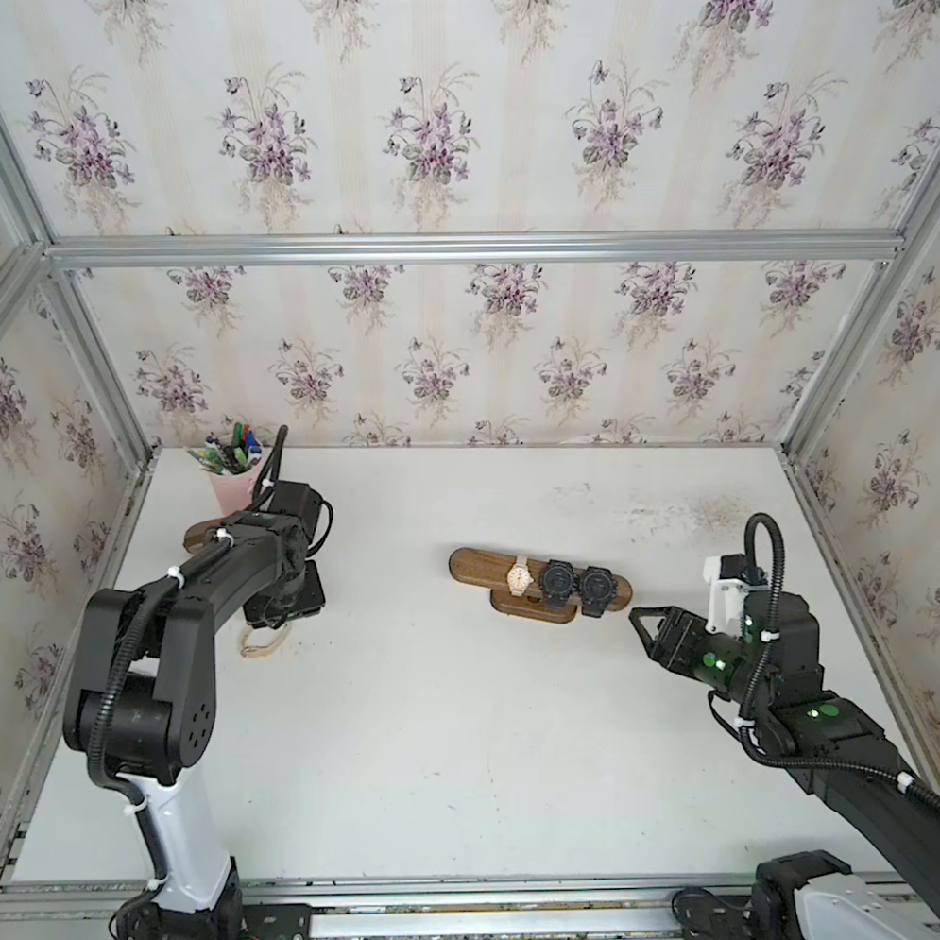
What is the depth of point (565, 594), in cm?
92.6
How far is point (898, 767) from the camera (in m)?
0.545
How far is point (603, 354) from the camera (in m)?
1.127
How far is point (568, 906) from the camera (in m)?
0.771
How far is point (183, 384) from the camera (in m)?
1.147
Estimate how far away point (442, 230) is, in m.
0.969
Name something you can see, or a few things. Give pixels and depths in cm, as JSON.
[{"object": "pens in cup", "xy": [235, 456], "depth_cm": 103.4}]
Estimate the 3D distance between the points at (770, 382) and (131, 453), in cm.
110.5
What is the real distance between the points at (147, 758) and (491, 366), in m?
0.818
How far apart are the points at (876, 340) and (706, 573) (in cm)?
57.4
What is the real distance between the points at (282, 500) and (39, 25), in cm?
59.3
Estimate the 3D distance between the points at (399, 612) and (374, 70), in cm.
69.8
